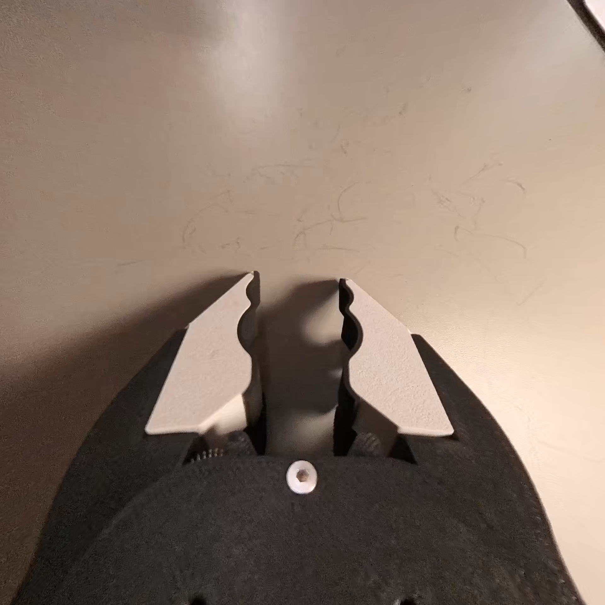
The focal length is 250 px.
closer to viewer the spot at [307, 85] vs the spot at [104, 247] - the spot at [104, 247]
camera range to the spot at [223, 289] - 15.1cm
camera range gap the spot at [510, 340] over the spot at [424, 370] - 7.7cm
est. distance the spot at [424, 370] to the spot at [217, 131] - 19.7cm
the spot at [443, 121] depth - 19.6cm
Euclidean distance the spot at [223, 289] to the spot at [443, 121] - 21.0cm
